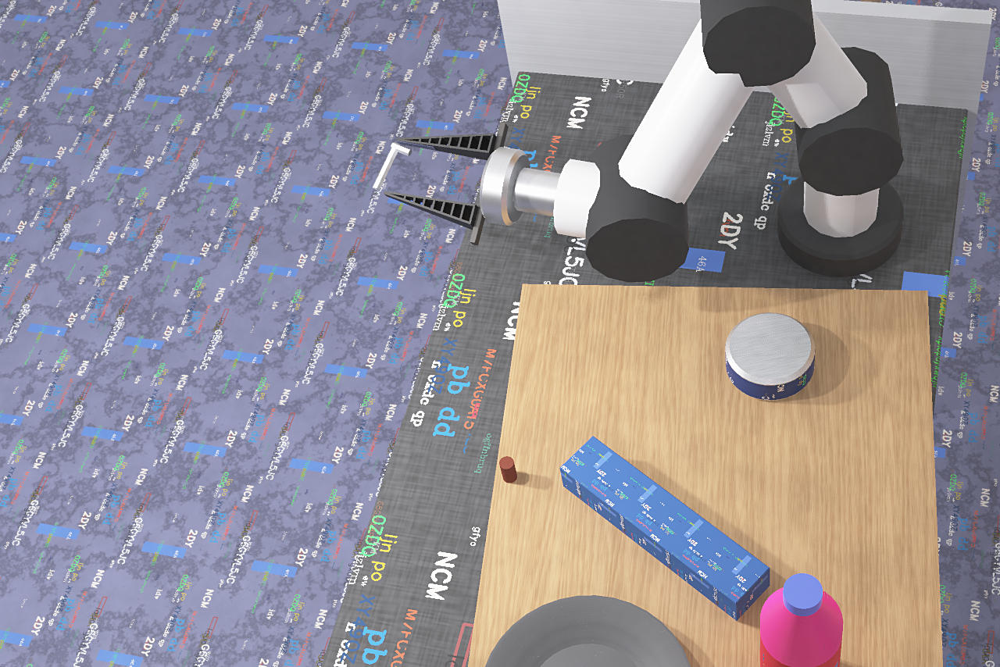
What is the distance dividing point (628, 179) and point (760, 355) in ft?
0.708

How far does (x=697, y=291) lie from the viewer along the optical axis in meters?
1.606

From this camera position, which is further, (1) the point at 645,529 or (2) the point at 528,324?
(2) the point at 528,324

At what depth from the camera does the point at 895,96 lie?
1.714 meters

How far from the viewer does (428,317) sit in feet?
7.896

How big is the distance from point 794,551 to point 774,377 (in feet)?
0.557

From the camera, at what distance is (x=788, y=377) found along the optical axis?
1.491 metres

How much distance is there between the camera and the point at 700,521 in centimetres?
141.2

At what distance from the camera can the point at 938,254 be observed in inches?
62.83

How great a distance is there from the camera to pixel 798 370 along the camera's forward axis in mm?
1493

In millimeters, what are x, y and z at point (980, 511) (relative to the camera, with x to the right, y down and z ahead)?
(636, 236, 2094)

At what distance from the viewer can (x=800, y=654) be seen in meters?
1.231

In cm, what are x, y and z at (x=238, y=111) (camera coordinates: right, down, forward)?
(-45.0, -38.3, 272.4)

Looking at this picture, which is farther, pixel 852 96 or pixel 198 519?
pixel 198 519

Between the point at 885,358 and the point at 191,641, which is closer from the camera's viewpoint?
the point at 885,358

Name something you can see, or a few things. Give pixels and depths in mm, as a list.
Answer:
- hex key [389, 161]: 1572 mm
- can [769, 356]: 1506 mm

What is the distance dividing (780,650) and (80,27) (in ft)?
6.903

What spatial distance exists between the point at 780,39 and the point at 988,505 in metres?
0.981
